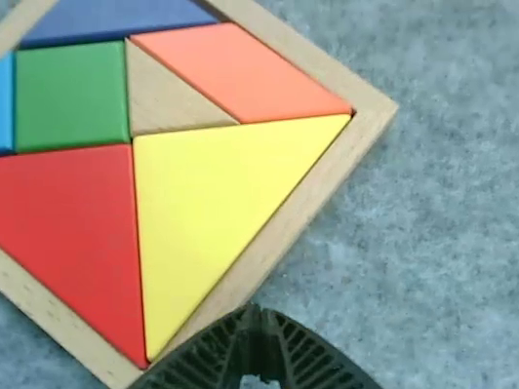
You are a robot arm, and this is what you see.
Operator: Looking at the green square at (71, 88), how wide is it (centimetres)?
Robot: 3.5
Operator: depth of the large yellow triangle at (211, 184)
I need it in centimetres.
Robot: 13.3
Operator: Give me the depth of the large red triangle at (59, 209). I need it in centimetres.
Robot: 13.2
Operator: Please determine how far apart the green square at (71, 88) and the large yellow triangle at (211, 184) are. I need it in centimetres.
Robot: 5.4
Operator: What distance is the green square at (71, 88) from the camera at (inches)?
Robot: 5.4
